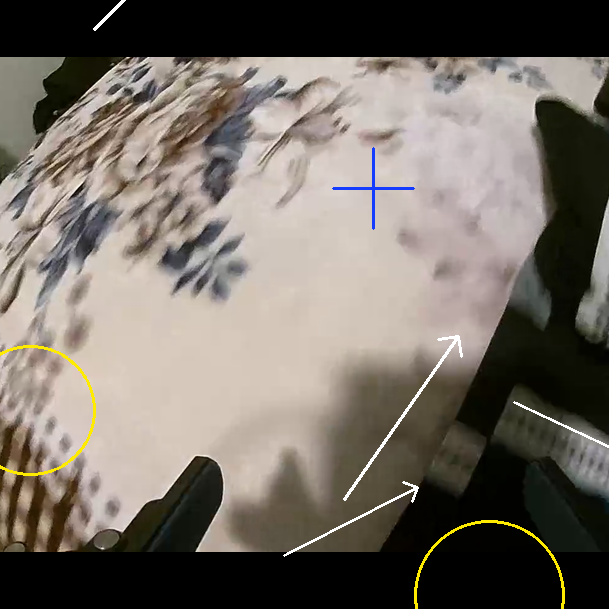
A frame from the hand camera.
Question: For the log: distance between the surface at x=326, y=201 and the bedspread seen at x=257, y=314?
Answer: A string stretched from the surface at x=326, y=201 to the bedspread seen at x=257, y=314 would measure 82 mm.

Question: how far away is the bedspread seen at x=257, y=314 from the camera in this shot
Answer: The bedspread seen at x=257, y=314 lies at roughly 201 mm from the camera.

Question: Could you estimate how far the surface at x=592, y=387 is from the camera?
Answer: The estimated depth of the surface at x=592, y=387 from the camera is 141 mm.

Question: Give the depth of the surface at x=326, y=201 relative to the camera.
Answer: The z-distance from the camera to the surface at x=326, y=201 is 226 mm.

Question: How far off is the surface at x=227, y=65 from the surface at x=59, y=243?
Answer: Going straight from the surface at x=59, y=243 to the surface at x=227, y=65 covers 248 mm.

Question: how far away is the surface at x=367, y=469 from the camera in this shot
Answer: From where the picture was taken, the surface at x=367, y=469 is about 156 mm away.

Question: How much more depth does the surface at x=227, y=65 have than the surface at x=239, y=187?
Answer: Behind the surface at x=239, y=187, at a greater camera distance, sits the surface at x=227, y=65, by 102 mm.

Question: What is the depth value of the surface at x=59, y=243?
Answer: The depth at the surface at x=59, y=243 is 278 mm.

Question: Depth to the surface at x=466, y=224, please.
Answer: From the look of it, the surface at x=466, y=224 is 201 mm from the camera.

